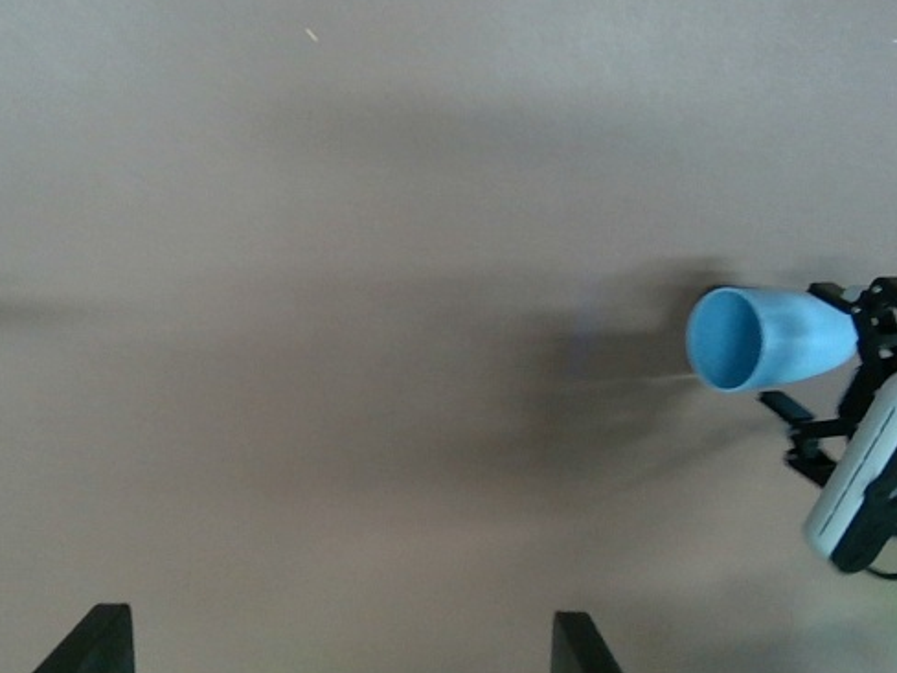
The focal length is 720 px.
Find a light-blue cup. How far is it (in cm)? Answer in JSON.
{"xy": [752, 337], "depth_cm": 53.7}
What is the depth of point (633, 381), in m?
0.58
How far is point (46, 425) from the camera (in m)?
0.48
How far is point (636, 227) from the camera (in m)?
0.53
